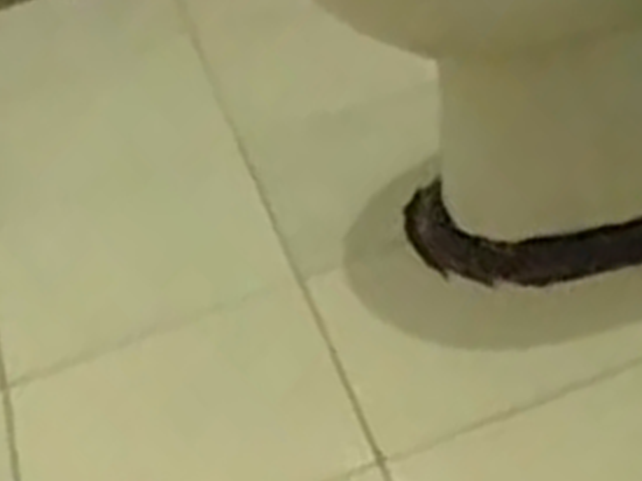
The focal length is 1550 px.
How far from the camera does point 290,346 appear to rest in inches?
59.82

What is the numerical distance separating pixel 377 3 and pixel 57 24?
2.686 ft

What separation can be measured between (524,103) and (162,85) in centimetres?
63.7

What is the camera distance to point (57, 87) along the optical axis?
206.5 cm

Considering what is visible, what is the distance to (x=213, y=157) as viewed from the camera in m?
1.88

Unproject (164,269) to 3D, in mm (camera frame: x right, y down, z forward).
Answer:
(-168, 32, 1753)

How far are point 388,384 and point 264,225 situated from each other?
0.32m

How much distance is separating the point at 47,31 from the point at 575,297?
3.110 ft

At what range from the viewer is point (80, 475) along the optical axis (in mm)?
1383

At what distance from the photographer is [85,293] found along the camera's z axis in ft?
5.79

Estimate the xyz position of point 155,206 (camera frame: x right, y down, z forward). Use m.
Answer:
(-0.187, -0.039, 1.846)

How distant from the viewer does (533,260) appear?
157.1 cm

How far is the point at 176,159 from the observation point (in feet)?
6.22

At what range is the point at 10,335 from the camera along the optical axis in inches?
68.71

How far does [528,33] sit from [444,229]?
229mm

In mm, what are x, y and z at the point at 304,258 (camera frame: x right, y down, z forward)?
(-16, 19, 1694)

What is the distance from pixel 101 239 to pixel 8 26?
527 millimetres

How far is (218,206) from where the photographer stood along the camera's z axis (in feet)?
5.92
